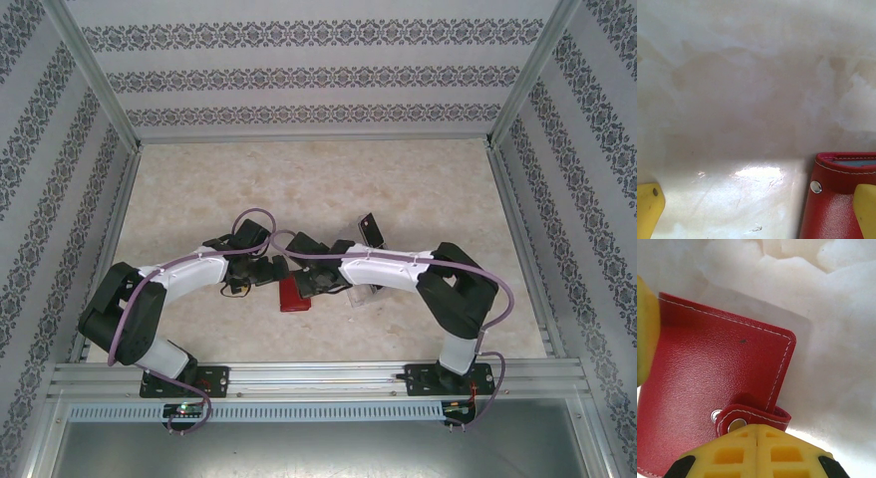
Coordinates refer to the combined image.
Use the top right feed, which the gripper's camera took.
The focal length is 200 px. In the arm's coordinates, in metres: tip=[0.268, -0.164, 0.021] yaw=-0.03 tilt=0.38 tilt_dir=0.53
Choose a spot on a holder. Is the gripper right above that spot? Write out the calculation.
Holder: pixel (831, 204)
Going straight down, the gripper lands at: (749, 180)
Gap right in the image ≈ 0.039 m
Gap up in the image ≈ -0.012 m
Image right, in the arm's axes = (cos(yaw), sin(yaw)) = (cos(-0.03), sin(-0.03)) = (1.000, -0.030)
Image up, in the arm's axes = (-sin(yaw), cos(yaw)) = (0.030, 1.000)
Move = gap right * image right + gap up * image up = 0.039 * (1.000, -0.030) + (-0.012) * (0.030, 1.000) = (0.039, -0.013) m
Target = tip + move = (0.268, -0.164) + (0.039, -0.013) = (0.307, -0.177) m
Distance to move = sqrt(0.039^2 + (-0.013)^2) = 0.041 m
Lined up (within 0.02 m)? 0.041 >= 0.02, so no
